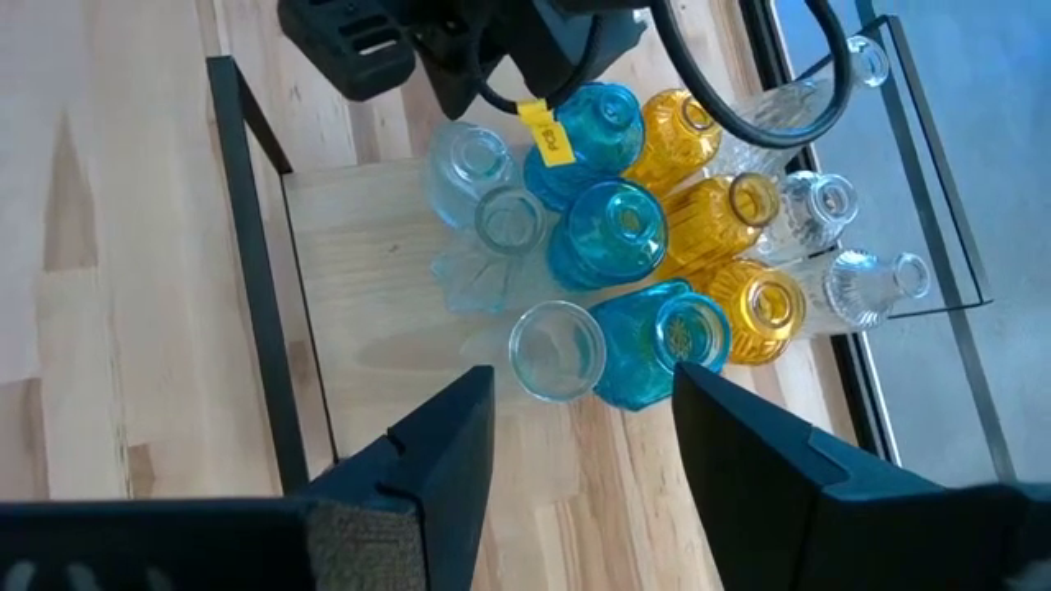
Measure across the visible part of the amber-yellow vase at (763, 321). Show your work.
Actual size ≈ 6.6 cm
Opposite edges: (733, 262), (780, 354)
Size in pixels = √((780 − 733)² + (354 − 262)²) = 103 px
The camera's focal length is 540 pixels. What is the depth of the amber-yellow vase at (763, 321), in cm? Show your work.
Distance = focal length × actual size ÷ size in pixels = 540 × 6.6 ÷ 103 = 34.6 cm
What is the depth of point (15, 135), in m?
0.37
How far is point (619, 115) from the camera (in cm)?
32.3
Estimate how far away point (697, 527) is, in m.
0.45
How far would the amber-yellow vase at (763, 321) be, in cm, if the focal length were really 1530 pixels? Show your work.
Distance = focal length × actual size ÷ size in pixels = 1530 × 6.6 ÷ 103 = 98.0 cm
